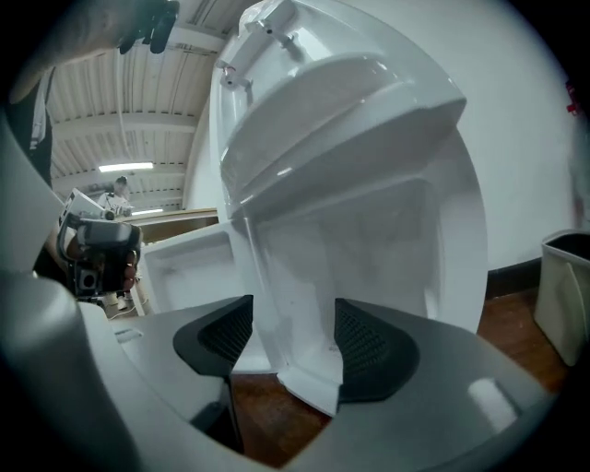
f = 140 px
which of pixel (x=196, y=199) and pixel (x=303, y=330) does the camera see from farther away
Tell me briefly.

Probably pixel (x=196, y=199).

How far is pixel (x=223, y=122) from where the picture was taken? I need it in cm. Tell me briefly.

Its depth is about 22.9 cm.

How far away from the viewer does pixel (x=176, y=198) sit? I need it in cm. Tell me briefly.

The depth is 409.1 cm.

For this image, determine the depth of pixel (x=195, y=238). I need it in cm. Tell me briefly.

About 24.3 cm.

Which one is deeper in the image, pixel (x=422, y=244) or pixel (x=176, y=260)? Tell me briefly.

Probably pixel (x=176, y=260).

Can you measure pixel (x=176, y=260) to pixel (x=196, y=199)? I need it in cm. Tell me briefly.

Around 269.1 cm, point to point.

